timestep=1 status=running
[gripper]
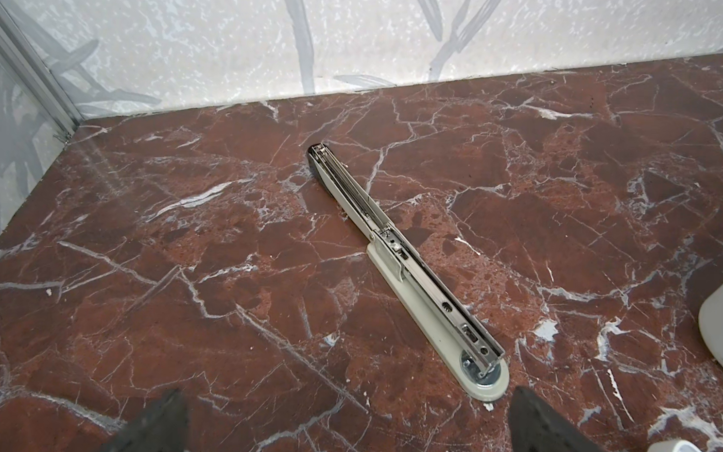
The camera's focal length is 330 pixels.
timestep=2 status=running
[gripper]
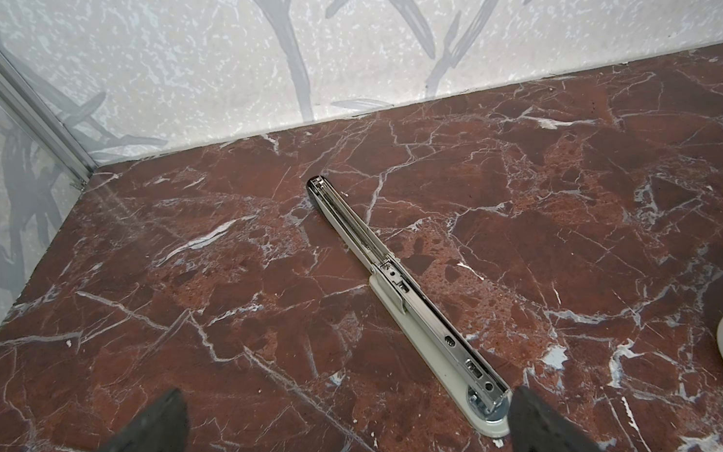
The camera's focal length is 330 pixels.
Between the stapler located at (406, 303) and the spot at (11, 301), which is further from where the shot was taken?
spot at (11, 301)
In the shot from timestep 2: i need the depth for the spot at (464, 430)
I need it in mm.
242
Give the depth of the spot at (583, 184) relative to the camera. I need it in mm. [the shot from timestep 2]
368
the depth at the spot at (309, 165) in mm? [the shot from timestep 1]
387
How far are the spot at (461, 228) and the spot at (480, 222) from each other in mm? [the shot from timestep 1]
22
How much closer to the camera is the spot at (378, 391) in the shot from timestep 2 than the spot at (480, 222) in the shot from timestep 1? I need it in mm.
75
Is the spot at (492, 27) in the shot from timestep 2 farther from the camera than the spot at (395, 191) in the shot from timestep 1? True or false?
true
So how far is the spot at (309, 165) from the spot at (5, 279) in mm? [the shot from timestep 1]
328
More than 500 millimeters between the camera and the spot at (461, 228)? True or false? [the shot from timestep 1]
false
